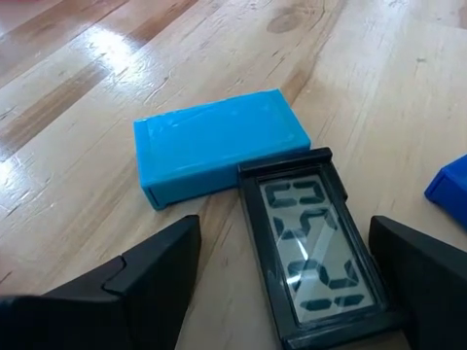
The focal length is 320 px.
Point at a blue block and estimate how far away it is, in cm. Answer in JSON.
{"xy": [196, 141], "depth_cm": 11.5}
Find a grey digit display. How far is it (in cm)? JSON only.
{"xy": [330, 291], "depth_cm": 8.8}
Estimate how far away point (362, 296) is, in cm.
8.7
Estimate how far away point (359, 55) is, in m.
0.164
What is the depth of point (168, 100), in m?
0.146
